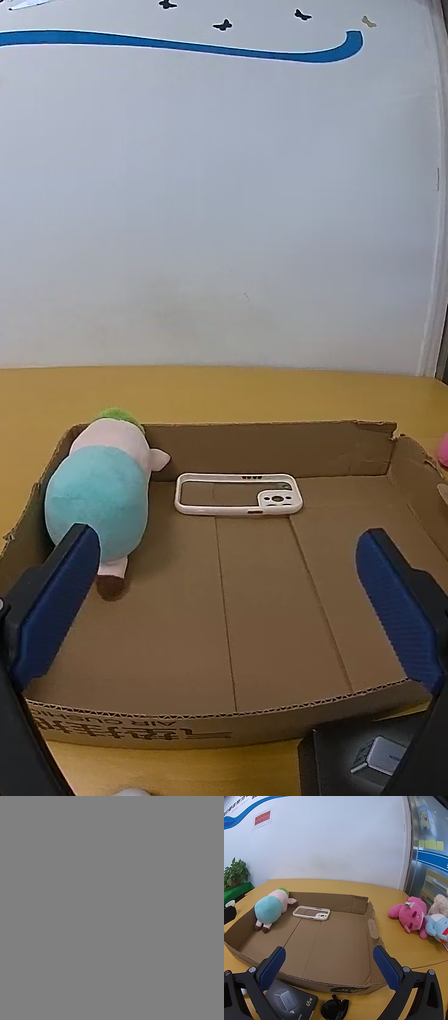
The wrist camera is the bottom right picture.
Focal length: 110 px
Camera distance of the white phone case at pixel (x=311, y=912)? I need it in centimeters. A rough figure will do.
roughly 43 cm
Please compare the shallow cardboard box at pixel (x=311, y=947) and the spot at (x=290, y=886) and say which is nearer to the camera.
the shallow cardboard box at pixel (x=311, y=947)
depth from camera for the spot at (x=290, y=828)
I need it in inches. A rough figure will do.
roughly 27 in
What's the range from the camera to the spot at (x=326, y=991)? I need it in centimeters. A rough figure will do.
roughly 16 cm
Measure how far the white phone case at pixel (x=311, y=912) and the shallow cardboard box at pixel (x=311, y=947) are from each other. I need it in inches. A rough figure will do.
roughly 7 in
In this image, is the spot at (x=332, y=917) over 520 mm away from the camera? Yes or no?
no
